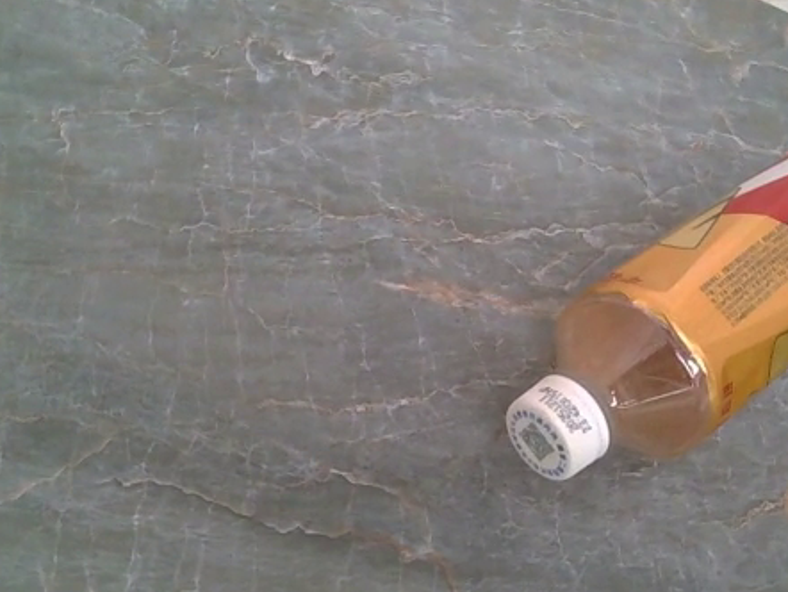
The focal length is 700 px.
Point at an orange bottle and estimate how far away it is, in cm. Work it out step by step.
Pixel: (690, 327)
Edges: (649, 248), (756, 391)
Size in pixels = √((756 - 649)² + (391 - 248)²) = 179 px
Real size ≈ 5.9 cm
Distance = focal length · real size / size in pixels = 700 · 5.9 / 179 = 23.1 cm
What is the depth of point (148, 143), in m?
0.269
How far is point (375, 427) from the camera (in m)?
0.243
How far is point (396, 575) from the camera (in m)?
0.223
